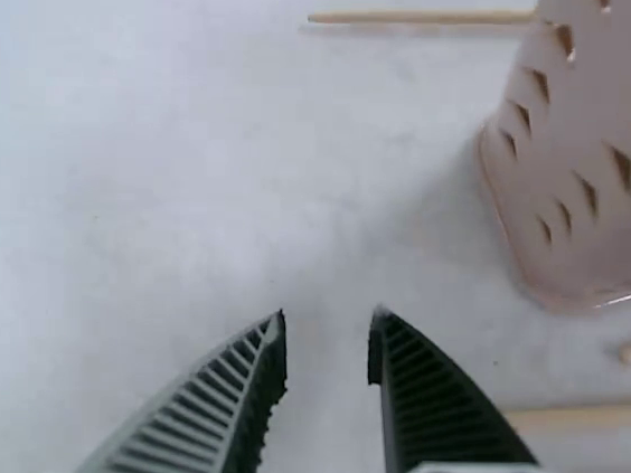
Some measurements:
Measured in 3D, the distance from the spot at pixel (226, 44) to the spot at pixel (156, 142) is five centimetres.
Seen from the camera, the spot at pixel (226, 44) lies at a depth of twenty centimetres.
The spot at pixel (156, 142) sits twenty centimetres from the camera.
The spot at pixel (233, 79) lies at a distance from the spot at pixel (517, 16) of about eleven centimetres.
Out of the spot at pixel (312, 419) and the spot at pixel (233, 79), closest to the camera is the spot at pixel (312, 419).
